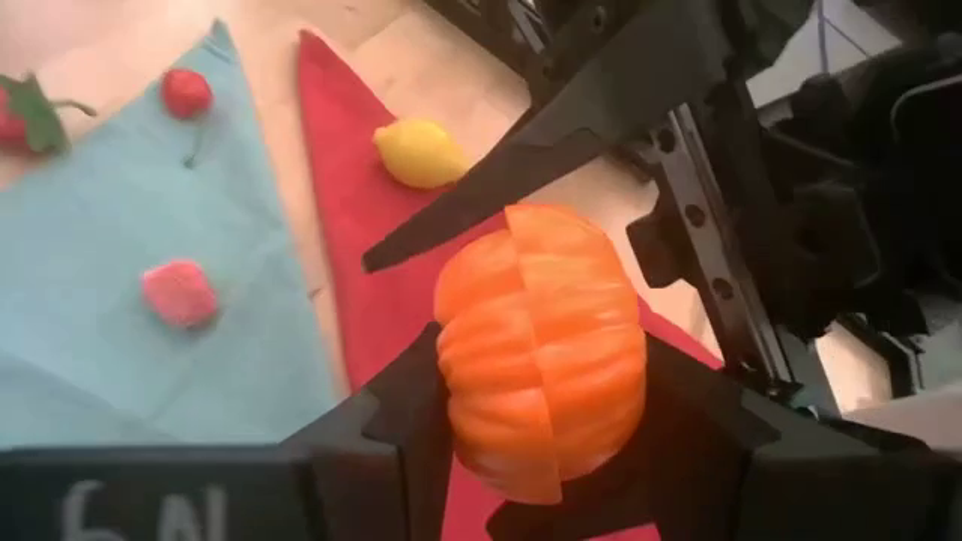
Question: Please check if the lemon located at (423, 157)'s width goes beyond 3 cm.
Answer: yep

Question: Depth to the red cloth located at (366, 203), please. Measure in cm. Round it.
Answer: 30 cm

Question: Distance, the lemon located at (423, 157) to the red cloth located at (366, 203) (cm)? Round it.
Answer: 4 cm

